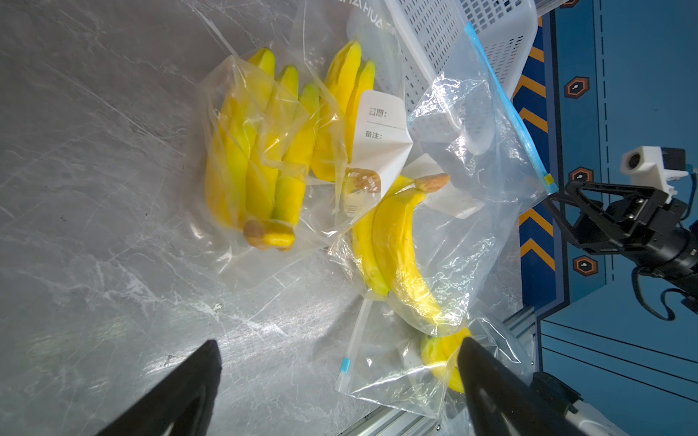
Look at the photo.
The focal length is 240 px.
The banana at 236,133 lies roughly 14.1 cm from the fingertips.
